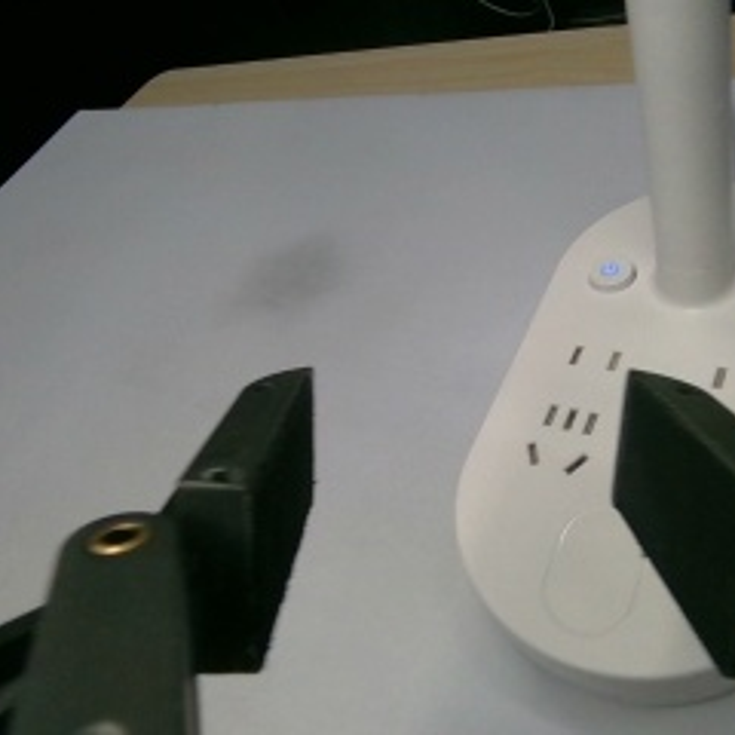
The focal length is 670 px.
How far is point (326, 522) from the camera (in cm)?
25.1
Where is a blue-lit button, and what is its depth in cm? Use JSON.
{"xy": [614, 274], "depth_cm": 22.9}
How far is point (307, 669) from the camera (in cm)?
21.8
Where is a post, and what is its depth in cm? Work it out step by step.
Position in the image: (684, 139)
Edges: (648, 152), (734, 149)
Span in pixels = √((734 - 648)² + (152 - 149)²) = 86 px
True span ≈ 2.2 cm
Distance from the camera = focal length × true span / span in pixels = 670 × 2.2 / 86 = 17.1 cm
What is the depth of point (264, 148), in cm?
44.9
